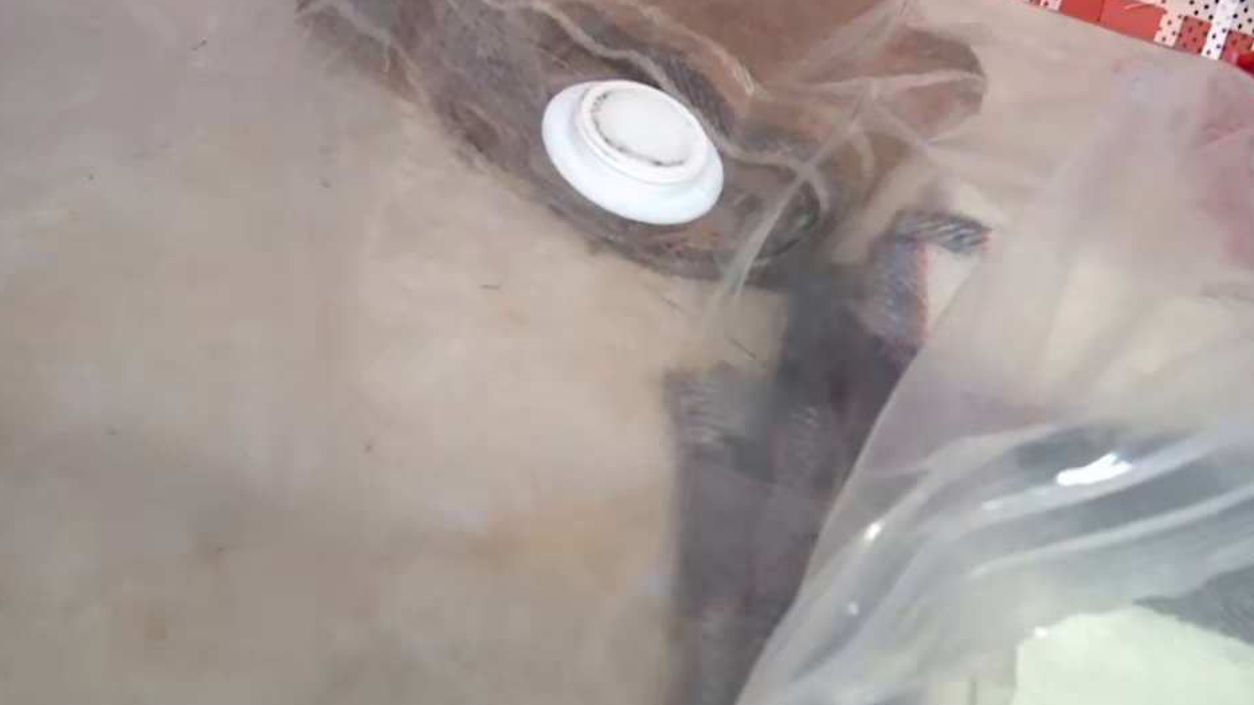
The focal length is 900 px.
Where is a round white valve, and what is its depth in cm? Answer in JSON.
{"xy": [626, 141], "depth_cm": 29.1}
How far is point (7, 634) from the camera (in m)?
0.171
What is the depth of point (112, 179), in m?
0.256
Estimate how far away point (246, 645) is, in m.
0.180
